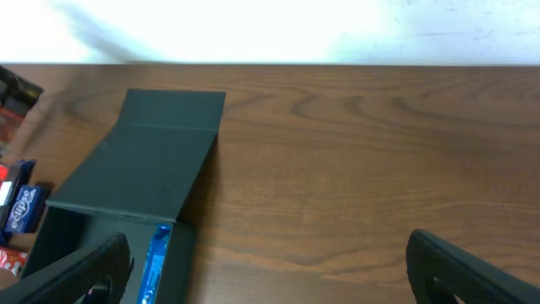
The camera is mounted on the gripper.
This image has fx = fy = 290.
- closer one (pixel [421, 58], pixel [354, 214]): Pixel [354, 214]
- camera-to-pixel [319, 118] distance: 48 cm
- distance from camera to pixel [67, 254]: 44 cm
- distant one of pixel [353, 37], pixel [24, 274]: Pixel [353, 37]
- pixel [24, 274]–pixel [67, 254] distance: 7 cm
